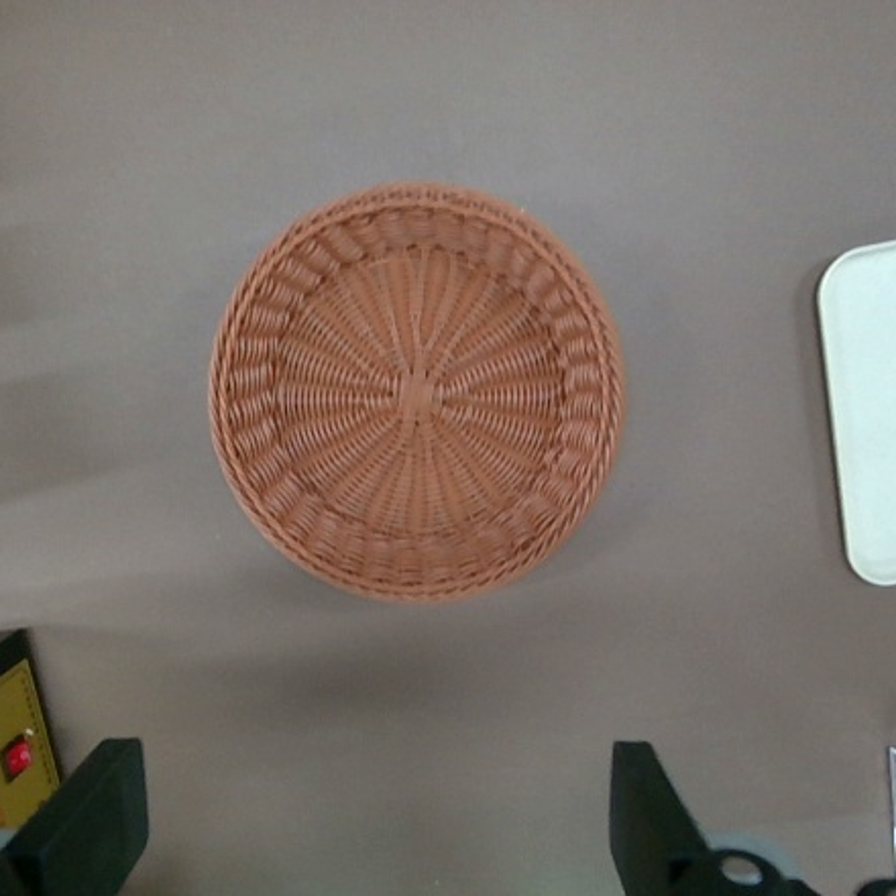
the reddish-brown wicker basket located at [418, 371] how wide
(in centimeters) About 29.0 centimetres
